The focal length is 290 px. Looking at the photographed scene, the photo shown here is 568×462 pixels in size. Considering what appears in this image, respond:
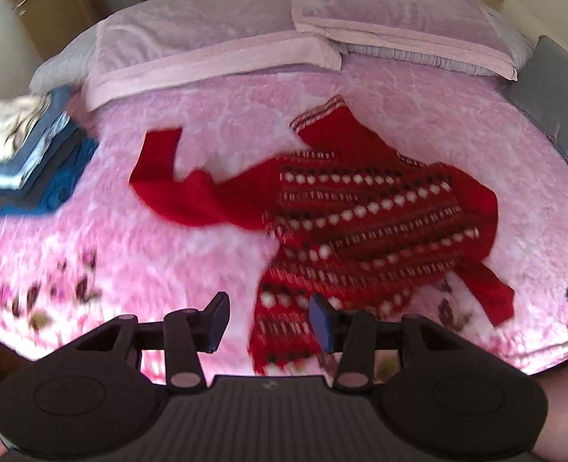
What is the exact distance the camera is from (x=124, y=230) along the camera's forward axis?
18.83 inches

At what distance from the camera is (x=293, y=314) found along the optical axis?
0.37 m

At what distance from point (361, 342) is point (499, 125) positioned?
2.858 ft

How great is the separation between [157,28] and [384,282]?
0.85 m

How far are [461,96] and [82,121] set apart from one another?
1121 mm

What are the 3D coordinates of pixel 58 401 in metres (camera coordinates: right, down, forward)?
(-0.050, 0.039, 0.040)

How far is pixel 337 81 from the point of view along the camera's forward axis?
66.7 cm

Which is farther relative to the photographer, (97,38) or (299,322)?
(97,38)

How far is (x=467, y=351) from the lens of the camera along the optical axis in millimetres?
65

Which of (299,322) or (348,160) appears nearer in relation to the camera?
(299,322)

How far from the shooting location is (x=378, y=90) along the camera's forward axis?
0.65 m

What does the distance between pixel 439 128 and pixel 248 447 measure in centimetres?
73.2

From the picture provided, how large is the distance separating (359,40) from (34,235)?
96.1 centimetres

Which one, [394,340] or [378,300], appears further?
[378,300]

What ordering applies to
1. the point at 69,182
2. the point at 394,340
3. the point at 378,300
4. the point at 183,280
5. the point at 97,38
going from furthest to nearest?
the point at 97,38, the point at 69,182, the point at 183,280, the point at 378,300, the point at 394,340

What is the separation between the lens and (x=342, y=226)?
0.44 metres

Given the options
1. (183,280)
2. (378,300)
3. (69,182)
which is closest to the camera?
(378,300)

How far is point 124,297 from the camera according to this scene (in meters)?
0.42

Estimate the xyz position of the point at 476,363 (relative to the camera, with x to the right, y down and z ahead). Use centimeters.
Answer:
(5.3, 3.6, 5.8)

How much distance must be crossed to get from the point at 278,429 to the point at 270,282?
0.35m

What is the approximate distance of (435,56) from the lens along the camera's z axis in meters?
0.67

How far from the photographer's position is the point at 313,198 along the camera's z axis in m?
0.48

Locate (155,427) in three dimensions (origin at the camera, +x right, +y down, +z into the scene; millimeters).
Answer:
(-25, 39, 42)
